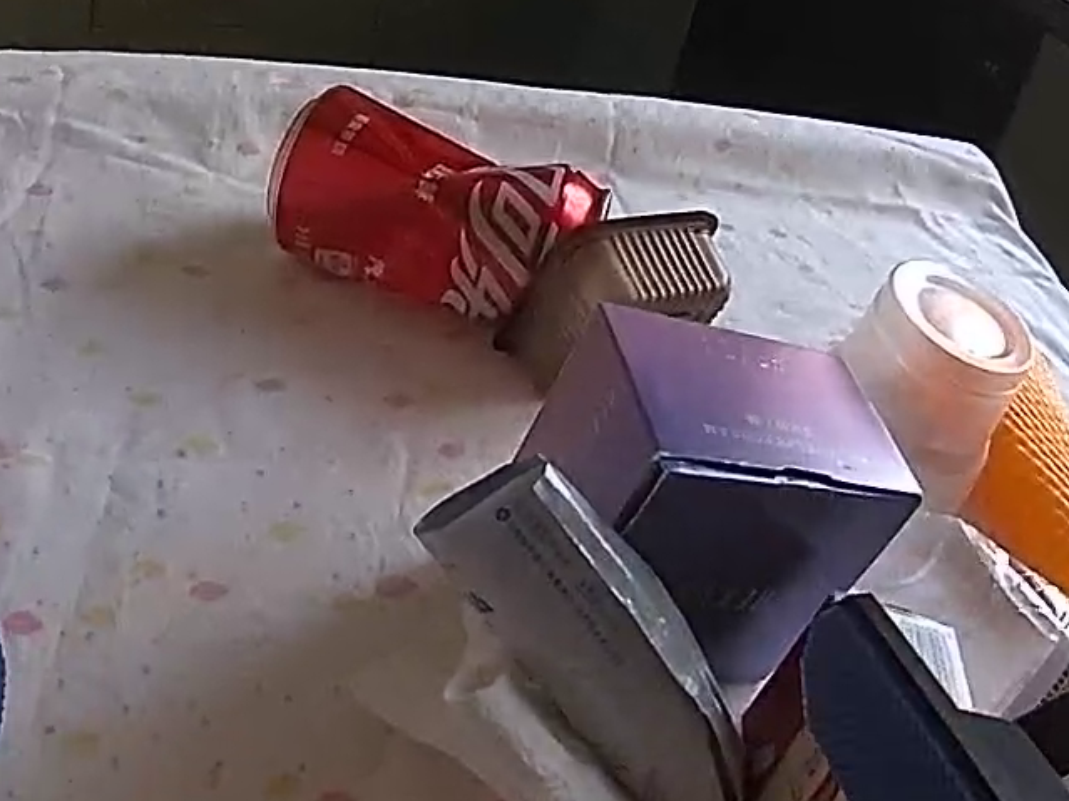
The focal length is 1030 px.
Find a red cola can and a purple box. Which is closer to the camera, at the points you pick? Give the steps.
Red cola can: at (377, 198), depth ≈ 33.8 cm
Purple box: at (730, 454), depth ≈ 20.5 cm
Comparison: 20.5 < 33.8
Answer: purple box
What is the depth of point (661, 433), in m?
0.204
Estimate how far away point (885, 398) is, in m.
0.279
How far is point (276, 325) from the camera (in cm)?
34.9
